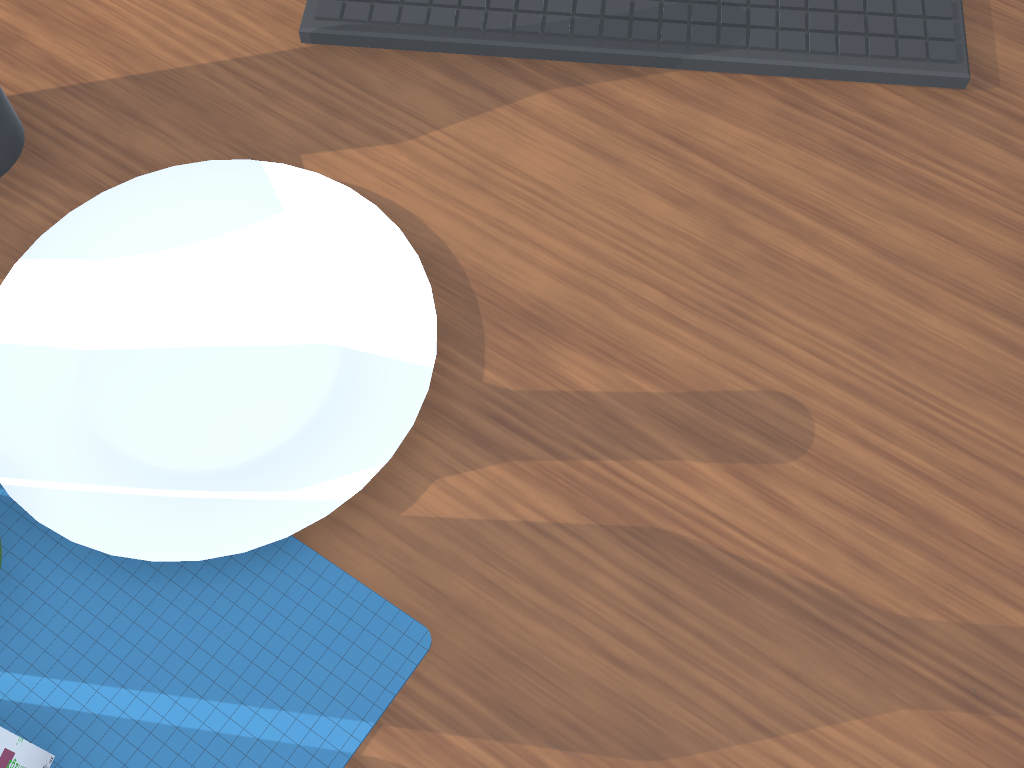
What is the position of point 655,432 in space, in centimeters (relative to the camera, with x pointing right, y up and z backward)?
(7.8, -2.6, -62.6)

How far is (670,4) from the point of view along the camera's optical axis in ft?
2.48

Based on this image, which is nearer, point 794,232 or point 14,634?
point 14,634

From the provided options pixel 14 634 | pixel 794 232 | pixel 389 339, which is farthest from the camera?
pixel 794 232

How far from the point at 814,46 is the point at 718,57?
2.43 inches

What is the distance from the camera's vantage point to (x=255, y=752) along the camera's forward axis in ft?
1.79

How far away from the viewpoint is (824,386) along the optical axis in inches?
25.12

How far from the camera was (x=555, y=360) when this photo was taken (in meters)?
0.65

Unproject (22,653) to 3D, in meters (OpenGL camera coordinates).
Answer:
(-0.243, -0.134, -0.570)

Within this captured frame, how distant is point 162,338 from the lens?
652 mm

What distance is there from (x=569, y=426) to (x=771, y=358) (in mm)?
122

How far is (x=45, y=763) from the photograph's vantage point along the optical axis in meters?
0.54

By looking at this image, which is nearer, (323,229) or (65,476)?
(65,476)

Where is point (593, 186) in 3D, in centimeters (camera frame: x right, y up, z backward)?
(5.0, 12.2, -70.7)

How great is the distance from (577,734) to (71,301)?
0.37 meters

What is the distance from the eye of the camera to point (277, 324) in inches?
25.80

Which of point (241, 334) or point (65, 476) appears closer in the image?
point (65, 476)

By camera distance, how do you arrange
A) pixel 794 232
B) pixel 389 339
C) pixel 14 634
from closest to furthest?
1. pixel 14 634
2. pixel 389 339
3. pixel 794 232

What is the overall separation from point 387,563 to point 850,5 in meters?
0.47

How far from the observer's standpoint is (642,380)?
0.64 meters

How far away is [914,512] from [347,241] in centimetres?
34.9

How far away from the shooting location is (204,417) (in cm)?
62.7

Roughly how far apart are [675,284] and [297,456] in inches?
9.40
